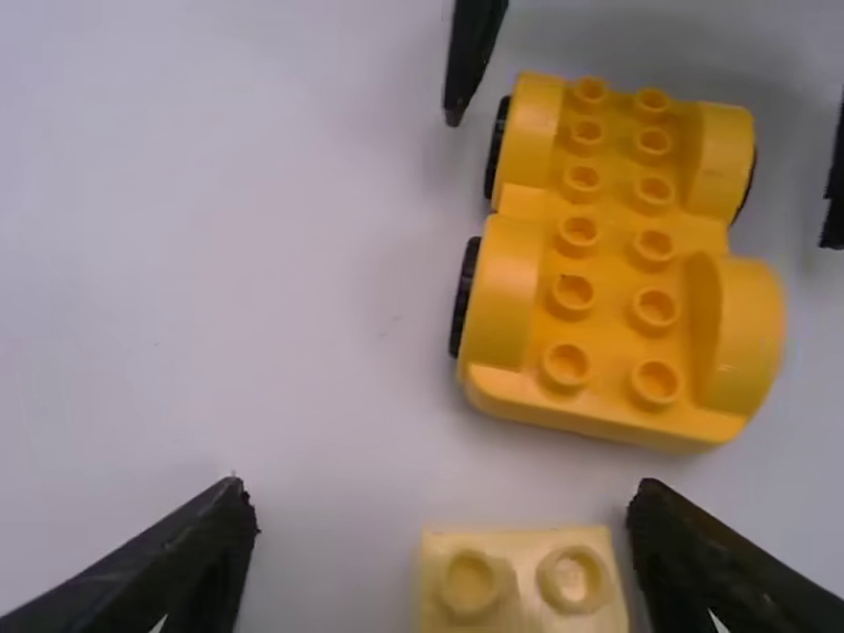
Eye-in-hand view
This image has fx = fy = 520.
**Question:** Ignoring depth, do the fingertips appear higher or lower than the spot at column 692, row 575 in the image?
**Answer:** Higher.

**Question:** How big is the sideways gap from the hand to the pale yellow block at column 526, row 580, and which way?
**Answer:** 1.4cm to the right.

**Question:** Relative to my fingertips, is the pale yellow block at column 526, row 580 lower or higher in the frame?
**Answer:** Lower.

